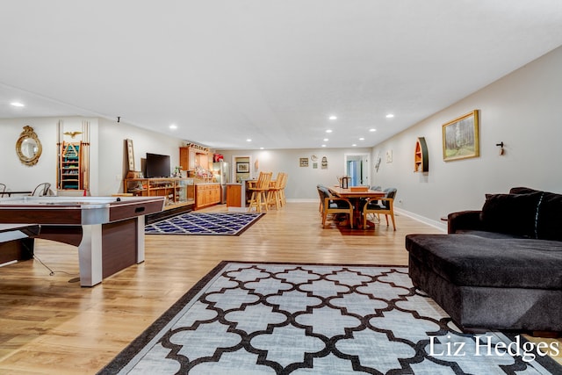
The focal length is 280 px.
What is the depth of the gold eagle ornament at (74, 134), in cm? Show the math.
Edges: (63, 134), (82, 133)
Real size ≈ 39.8 cm
Size in pixels = √((82 - 63)² + (134 - 133)²) = 19 px
Depth = focal length × real size / size in pixels = 280 × 39.8 / 19 = 586.5 cm
